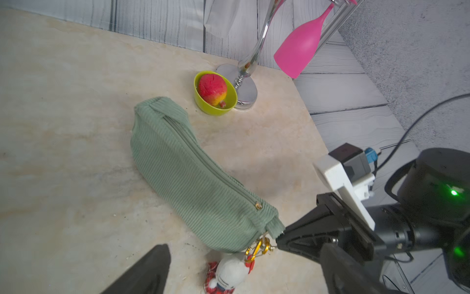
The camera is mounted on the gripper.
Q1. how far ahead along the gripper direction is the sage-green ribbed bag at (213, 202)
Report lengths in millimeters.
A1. 126mm more.

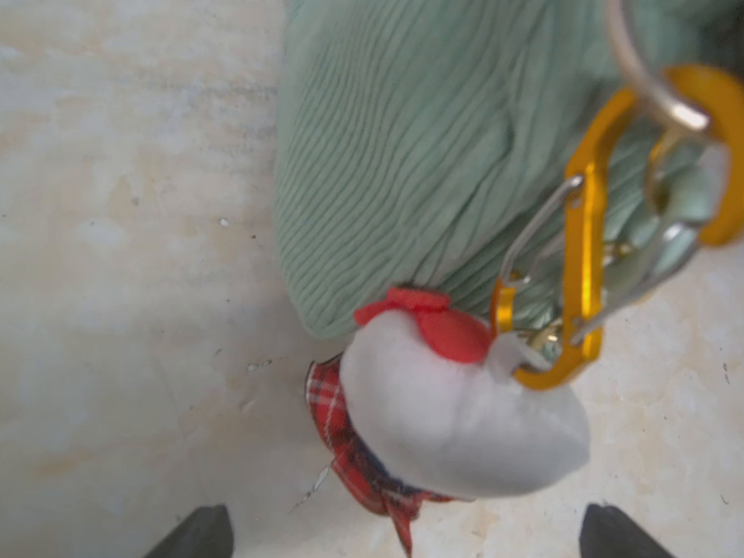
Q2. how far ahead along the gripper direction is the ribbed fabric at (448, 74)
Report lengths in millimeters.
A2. 26mm more.

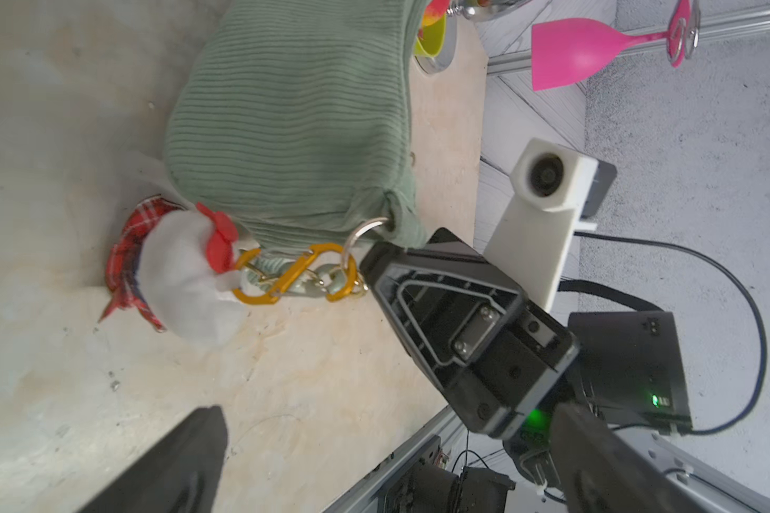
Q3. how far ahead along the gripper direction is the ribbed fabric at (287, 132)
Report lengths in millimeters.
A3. 102mm more.

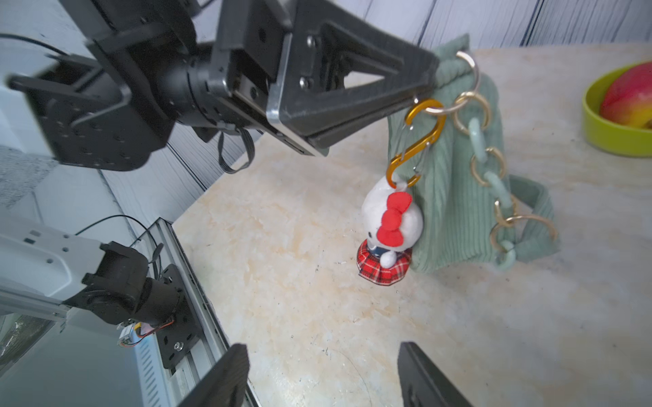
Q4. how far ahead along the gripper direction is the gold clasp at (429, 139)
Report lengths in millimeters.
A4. 73mm more.

